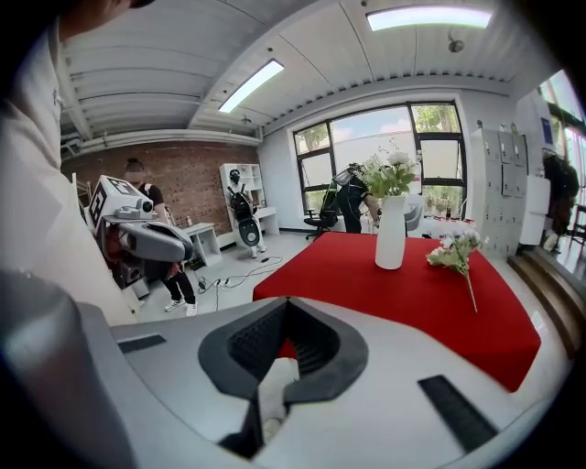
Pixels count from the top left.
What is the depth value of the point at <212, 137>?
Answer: 2.45 meters.
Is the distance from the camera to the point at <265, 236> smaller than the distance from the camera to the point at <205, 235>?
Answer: No.
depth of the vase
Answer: 0.36 meters.
